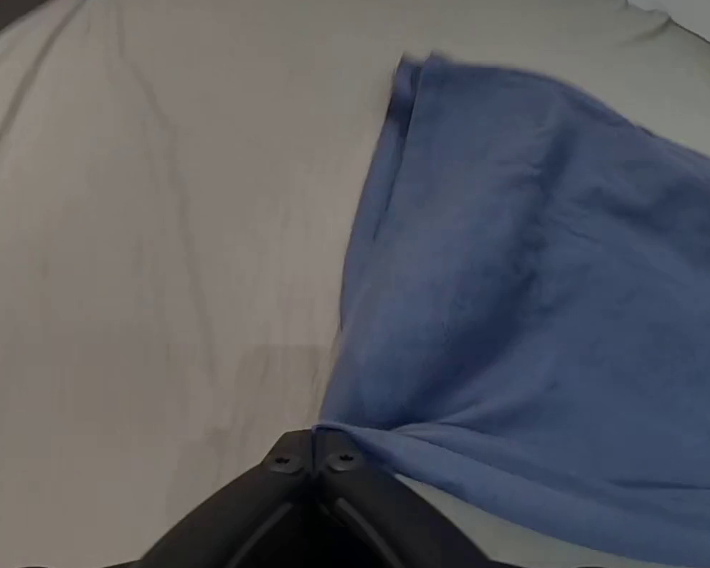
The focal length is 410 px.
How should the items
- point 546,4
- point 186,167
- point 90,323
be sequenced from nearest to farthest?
point 90,323 < point 186,167 < point 546,4

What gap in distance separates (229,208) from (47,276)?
5.63 inches

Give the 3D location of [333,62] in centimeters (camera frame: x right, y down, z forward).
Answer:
(-1.8, -24.1, 40.0)

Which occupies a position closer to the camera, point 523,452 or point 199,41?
point 523,452

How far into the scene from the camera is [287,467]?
82mm

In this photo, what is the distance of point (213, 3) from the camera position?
0.496 m

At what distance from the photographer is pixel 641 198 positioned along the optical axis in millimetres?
262

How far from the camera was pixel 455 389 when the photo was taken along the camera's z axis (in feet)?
0.619

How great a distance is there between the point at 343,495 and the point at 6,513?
8.74 inches

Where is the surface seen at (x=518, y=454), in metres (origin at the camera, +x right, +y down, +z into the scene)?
(0.078, 0.080, 0.173)

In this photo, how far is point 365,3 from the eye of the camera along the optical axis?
0.508 metres

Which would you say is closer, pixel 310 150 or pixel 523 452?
pixel 523 452

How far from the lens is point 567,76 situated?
44.0cm

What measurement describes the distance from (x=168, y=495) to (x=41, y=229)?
0.225m

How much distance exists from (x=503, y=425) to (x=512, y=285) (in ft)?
0.243

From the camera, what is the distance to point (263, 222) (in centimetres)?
27.3

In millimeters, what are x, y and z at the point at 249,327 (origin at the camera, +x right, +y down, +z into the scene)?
(-60, 26, 231)

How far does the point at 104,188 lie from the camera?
10.98 inches

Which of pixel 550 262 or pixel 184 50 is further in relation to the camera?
pixel 184 50

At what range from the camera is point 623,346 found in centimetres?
21.3

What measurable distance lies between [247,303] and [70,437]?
0.437 ft

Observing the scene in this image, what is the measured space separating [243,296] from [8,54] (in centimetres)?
63.4

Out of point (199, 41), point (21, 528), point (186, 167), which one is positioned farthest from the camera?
point (199, 41)
